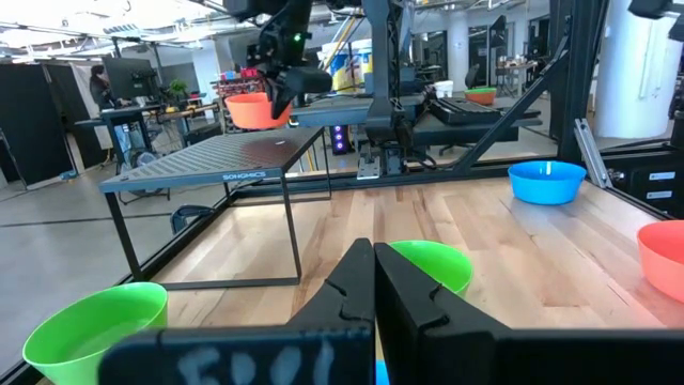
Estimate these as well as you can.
Range to the point at (198,67)?
1) 57 ft
2) 34 ft
3) 20 ft
4) 12 ft
4
is the point at (64,288) nearer to camera compared to the point at (435,318)
1) Yes
2) No
2
How far does the camera sit from the point at (588,138)?
1) 2 ft
2) 1 ft
1
At what distance from the camera does the point at (32,297) appear?
1) 6 ft
2) 12 ft
3) 18 ft
4) 8 ft
1
Estimate how far the point at (179,47) lies from the point at (64,288) in the physical scene.
1) 5 ft
2) 9 ft
2
i need the depth for the point at (179,47)
1) 70 ft
2) 21 ft
3) 38 ft
4) 11 ft
4
how far away is the point at (588,138) from the point at (32,297)
1) 14 ft
2) 24 ft
3) 8 ft
4) 5 ft
3
